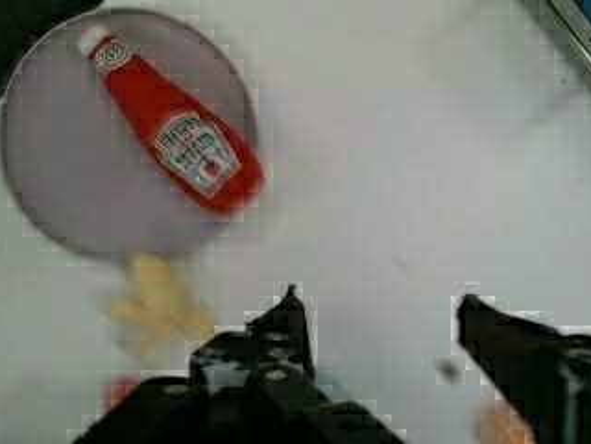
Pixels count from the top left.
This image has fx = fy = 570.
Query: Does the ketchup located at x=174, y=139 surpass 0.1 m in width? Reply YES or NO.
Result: NO
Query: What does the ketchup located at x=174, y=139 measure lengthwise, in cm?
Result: 22.4 cm
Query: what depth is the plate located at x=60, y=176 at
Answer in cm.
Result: 54.4 cm
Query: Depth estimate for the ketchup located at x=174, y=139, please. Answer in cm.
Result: 51.4 cm
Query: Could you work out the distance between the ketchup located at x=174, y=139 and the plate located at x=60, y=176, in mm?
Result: 122 mm
